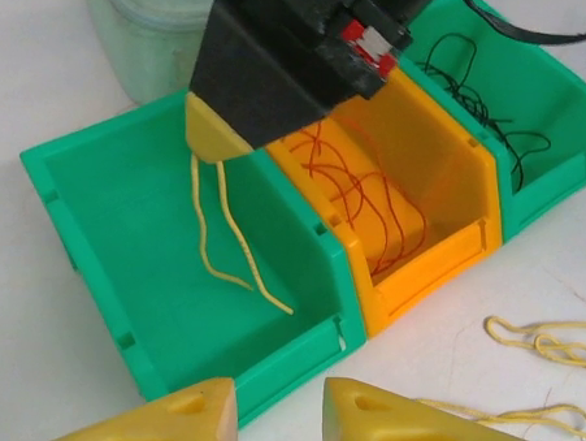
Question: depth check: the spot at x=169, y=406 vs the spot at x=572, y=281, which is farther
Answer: the spot at x=572, y=281

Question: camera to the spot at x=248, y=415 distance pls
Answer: 26.0 cm

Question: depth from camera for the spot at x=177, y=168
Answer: 34.3 cm

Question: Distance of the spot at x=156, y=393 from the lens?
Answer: 22.5 cm

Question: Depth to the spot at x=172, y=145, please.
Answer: 32.3 cm

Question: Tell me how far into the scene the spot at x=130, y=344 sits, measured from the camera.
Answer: 22.7 cm

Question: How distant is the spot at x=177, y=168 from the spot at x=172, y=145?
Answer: 2.4 cm

